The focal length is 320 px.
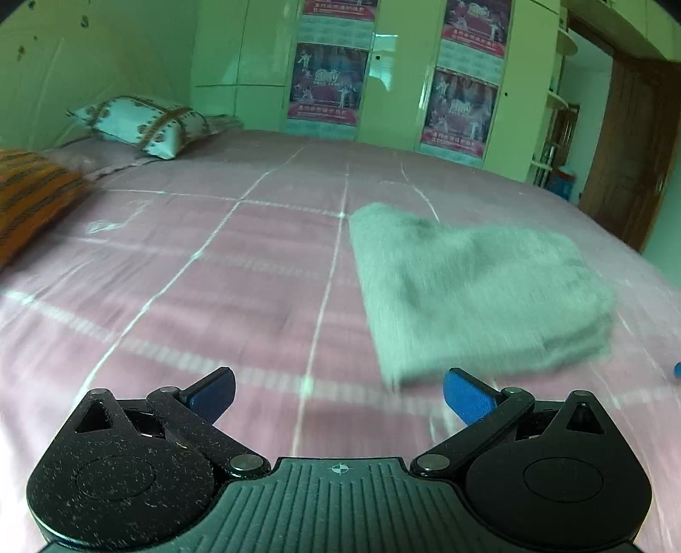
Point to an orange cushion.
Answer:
(30, 196)

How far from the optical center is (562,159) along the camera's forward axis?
164.54 inches

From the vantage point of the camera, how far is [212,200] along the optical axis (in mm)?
445

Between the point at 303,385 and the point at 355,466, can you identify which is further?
the point at 303,385

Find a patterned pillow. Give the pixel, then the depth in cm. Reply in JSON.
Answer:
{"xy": [141, 123], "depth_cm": 58.7}

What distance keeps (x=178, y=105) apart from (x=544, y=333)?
100.2 centimetres

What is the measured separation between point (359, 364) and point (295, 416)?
6.6 centimetres

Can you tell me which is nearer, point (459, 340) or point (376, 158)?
point (459, 340)

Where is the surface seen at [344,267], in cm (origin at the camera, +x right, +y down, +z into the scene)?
(0.3, -3.0, 34.8)

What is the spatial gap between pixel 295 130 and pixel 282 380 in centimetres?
169.6

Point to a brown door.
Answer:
(629, 149)

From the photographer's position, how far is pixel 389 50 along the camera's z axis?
1.315 metres

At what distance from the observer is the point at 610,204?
1.919 m

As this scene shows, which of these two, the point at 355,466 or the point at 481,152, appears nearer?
the point at 355,466

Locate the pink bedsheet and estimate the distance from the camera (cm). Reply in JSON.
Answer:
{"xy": [212, 289], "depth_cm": 28.4}

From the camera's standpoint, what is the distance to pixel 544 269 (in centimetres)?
32.1

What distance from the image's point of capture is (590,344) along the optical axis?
0.272 m

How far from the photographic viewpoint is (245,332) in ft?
0.798

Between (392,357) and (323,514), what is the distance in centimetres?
18.1

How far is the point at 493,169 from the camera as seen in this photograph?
1.668 m

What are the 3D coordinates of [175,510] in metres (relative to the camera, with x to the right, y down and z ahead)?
(-0.030, 0.039, 0.042)

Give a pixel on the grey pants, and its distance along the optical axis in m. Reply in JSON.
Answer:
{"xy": [476, 289], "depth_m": 0.297}
